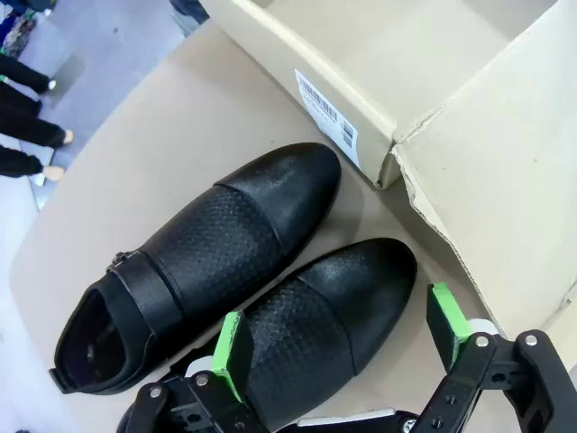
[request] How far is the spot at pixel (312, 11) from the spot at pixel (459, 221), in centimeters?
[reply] 24.1 cm
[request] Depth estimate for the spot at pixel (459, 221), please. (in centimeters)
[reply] 13.4 cm, roughly.
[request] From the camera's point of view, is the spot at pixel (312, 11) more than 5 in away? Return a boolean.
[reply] True
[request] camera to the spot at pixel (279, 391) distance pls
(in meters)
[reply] It's about 0.186 m away.
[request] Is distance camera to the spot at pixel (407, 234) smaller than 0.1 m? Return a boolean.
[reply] False
